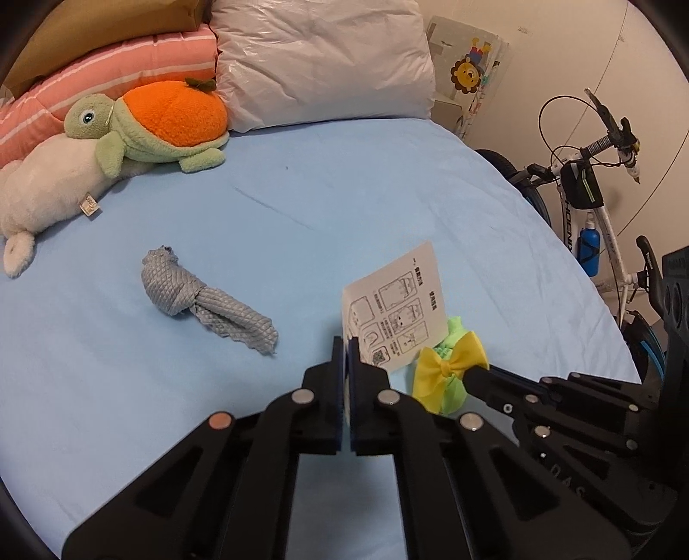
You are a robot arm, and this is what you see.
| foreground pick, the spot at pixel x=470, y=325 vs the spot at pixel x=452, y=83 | the spot at pixel x=470, y=325 |
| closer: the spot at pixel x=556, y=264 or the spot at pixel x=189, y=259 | the spot at pixel x=189, y=259 |
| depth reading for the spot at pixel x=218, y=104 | 10 inches |
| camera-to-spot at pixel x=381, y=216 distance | 11 inches |
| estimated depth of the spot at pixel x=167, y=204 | 9 inches |
